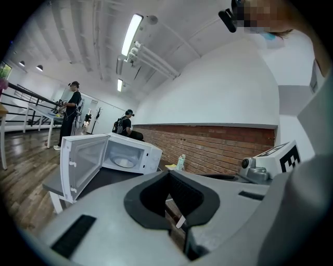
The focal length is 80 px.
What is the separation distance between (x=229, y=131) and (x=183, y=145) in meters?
0.653

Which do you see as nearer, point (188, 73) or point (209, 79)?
point (209, 79)

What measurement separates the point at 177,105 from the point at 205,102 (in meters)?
0.574

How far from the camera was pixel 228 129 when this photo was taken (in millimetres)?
728

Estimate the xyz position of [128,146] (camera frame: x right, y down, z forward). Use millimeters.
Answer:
(-410, 152, 775)

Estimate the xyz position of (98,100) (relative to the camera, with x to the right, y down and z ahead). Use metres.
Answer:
(-3.803, -1.781, 3.374)

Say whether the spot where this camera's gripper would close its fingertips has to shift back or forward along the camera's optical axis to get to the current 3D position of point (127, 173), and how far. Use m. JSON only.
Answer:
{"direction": "forward", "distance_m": 0.413}

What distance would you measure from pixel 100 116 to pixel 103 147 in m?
4.586

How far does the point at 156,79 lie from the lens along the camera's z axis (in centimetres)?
254.4

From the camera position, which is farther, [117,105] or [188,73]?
[117,105]

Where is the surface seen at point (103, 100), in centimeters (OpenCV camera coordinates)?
(-357.1, -173.7, 352.8)

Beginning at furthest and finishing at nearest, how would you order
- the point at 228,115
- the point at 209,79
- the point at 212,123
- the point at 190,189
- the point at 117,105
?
the point at 117,105, the point at 209,79, the point at 212,123, the point at 228,115, the point at 190,189

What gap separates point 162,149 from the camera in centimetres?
155.3

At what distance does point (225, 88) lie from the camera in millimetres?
728

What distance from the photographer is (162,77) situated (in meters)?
2.358

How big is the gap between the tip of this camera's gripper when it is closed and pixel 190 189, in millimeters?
47

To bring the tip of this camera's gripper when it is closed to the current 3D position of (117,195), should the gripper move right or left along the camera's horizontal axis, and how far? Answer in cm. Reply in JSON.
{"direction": "left", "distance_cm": 4.6}

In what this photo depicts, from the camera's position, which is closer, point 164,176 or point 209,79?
point 164,176

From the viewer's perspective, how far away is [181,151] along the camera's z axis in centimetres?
115.2

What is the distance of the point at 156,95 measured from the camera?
8.364 feet

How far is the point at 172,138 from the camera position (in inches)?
55.65

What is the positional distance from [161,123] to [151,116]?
699 millimetres

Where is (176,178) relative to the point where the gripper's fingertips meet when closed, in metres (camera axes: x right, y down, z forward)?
(0.004, 0.007, -0.018)

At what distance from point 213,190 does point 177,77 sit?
2292mm

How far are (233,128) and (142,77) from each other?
3271mm

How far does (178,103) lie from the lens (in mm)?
1402

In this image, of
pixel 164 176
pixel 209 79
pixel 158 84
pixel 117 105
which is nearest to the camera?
pixel 164 176
